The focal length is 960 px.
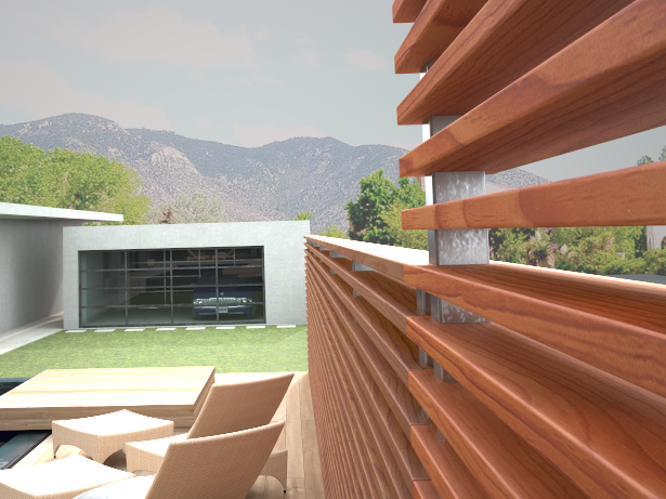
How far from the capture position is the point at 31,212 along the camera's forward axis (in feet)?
74.8

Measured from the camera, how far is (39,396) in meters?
9.46

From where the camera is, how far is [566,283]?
0.95 metres

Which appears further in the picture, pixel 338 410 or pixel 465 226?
pixel 338 410

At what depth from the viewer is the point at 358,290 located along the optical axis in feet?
8.67

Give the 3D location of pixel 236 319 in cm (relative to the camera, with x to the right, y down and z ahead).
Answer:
(-264, 190, 2638)

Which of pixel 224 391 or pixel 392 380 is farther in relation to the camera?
pixel 224 391

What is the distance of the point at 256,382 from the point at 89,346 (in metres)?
15.9

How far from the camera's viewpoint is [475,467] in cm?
103

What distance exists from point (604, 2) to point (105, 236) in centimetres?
2609

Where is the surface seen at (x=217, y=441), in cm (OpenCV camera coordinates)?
(-57, 92, 476)

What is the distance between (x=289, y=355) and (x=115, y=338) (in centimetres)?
604

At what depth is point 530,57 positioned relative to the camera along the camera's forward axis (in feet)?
3.22

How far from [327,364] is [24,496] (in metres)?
2.02

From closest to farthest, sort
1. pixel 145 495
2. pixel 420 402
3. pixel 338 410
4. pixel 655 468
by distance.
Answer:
pixel 655 468
pixel 420 402
pixel 338 410
pixel 145 495

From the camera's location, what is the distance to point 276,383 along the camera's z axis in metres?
6.66

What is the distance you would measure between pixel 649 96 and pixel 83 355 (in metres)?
20.1

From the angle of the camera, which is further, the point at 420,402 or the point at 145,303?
the point at 145,303

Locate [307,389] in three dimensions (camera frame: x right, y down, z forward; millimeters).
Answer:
(-310, 1579, 11221)

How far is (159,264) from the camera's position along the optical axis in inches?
1034

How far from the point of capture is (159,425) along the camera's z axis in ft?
25.5

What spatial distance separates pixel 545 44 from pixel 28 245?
28.5 metres

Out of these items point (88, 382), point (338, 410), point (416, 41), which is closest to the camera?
point (416, 41)
